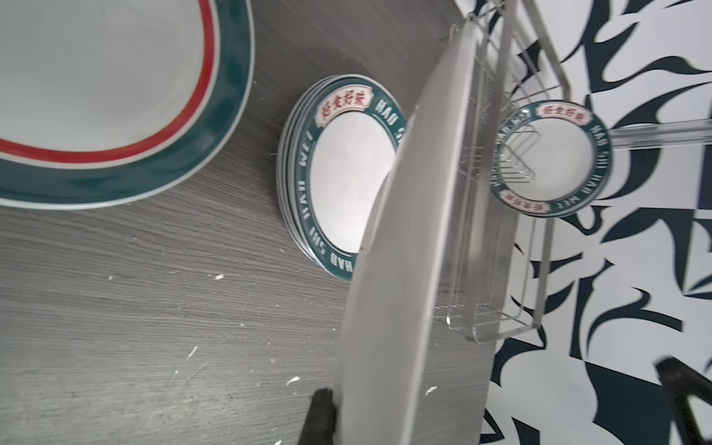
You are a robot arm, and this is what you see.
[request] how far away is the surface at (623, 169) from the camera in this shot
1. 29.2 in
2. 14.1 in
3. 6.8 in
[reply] 1
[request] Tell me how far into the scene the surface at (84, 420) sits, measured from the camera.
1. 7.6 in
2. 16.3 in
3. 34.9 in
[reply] 1
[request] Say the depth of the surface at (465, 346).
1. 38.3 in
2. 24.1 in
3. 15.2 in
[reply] 2
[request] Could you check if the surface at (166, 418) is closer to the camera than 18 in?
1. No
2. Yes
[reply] 2
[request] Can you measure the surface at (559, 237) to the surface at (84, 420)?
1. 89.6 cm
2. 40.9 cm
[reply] 1
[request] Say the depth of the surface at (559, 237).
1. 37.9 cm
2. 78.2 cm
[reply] 2
